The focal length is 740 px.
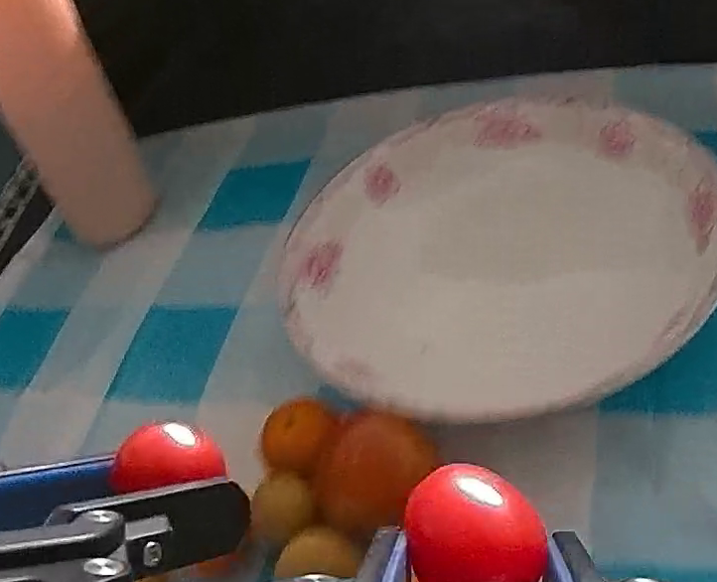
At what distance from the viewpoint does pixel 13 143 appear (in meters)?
0.437

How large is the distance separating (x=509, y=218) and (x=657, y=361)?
0.122m

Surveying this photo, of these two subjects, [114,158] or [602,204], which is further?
[114,158]

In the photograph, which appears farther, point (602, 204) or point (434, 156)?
point (434, 156)

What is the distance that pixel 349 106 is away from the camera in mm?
443

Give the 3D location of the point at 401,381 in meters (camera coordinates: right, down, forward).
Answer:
(0.016, 0.033, 0.270)

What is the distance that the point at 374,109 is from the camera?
1.415 ft

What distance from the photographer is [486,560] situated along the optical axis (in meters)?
0.123

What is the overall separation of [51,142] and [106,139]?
0.106ft

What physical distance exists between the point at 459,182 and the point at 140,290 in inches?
6.91

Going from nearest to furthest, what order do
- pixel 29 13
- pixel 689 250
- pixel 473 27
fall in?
pixel 689 250 → pixel 29 13 → pixel 473 27

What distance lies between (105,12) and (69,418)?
260mm

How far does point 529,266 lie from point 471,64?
0.533 feet

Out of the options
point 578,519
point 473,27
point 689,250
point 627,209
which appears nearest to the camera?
point 578,519

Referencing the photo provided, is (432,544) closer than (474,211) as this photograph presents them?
Yes

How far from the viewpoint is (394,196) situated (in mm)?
343

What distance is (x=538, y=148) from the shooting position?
0.336m

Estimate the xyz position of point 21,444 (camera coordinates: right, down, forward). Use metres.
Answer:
(-0.167, 0.069, 0.330)

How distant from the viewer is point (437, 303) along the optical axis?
299 millimetres

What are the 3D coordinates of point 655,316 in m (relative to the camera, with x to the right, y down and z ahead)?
(0.106, 0.008, 0.251)

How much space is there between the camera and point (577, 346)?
26.1 cm

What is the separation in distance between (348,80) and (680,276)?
251 millimetres

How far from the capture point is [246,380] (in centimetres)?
31.4
